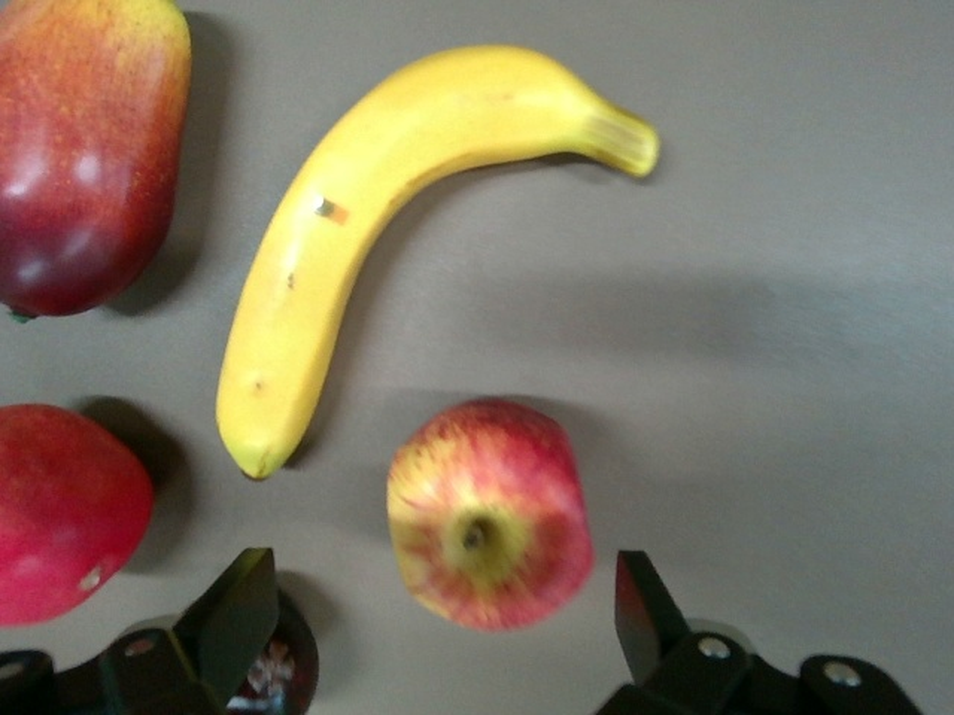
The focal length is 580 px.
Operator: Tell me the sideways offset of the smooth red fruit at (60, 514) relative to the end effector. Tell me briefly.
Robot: Should be 13.1 cm to the left.
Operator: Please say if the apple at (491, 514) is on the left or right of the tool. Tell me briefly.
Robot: Right for the apple at (491, 514).
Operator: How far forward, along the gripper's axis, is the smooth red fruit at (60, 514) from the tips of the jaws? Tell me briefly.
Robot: About 2.8 cm along the axis.
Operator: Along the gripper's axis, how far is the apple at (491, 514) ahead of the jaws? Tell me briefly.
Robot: About 0.7 cm, forward only.
